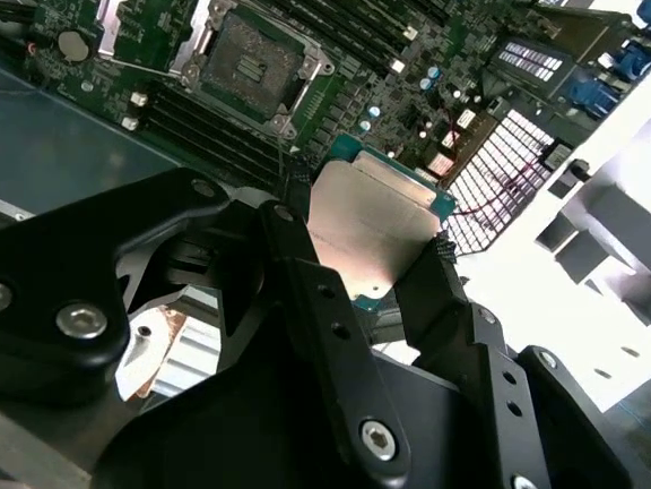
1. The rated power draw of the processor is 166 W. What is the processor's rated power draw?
The processor's rated power draw is 166 W.
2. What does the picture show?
A black robotic gripper holds a processor with a metal lid near a green circuit board with an open socket and memory slots.
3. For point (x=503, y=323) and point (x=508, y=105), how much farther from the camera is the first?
approximately 163 mm
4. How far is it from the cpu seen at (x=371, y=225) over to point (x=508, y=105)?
approximately 214 mm
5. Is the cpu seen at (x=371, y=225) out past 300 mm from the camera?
no
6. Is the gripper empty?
No, it is holding a processor chip.
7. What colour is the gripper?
Black
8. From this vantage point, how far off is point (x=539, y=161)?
approximately 226 mm
